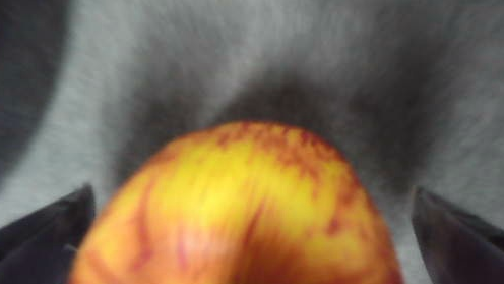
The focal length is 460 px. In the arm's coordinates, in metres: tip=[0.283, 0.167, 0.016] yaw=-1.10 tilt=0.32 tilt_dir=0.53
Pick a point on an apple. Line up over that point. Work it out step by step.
Apple: at (239, 245)
Going straight down, the gripper lands at: (255, 199)
Offset right in the image ≈ -0.001 m
Offset up in the image ≈ 0.006 m (measured parallel to the ground, though from here the point appears below the landing spot)
Image right, in the arm's axes = (cos(yaw), sin(yaw)) = (cos(-1.10), sin(-1.10)) = (0.454, -0.891)
Image up, in the arm's axes = (-sin(yaw), cos(yaw)) = (0.891, 0.454)
Move = offset right · image right + offset up · image up = -0.001 · (0.454, -0.891) + 0.006 · (0.891, 0.454) = (0.005, 0.004) m
Target = tip + move = (0.283, 0.167) + (0.005, 0.004) = (0.288, 0.171) m
Distance to move = √(0.005² + 0.004²) = 0.006 m
Lined up to begin with (within 0.02 m)? 0.006 < 0.02, so yes
